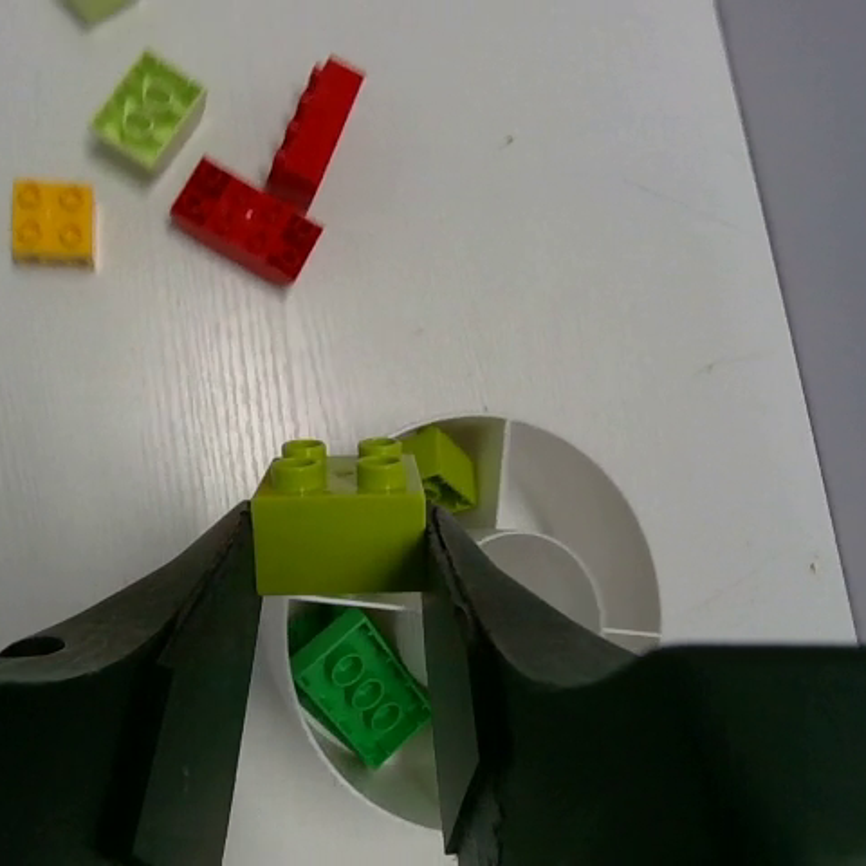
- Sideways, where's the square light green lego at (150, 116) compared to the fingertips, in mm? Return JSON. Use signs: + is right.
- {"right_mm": -96}
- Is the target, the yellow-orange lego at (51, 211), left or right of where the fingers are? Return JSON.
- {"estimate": "left"}
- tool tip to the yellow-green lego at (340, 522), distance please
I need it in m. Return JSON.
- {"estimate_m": 0.022}
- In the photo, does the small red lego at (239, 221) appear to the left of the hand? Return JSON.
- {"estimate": true}
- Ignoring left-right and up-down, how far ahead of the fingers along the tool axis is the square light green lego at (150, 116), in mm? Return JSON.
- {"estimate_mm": 230}
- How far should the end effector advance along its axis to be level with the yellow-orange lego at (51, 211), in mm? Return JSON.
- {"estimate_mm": 183}
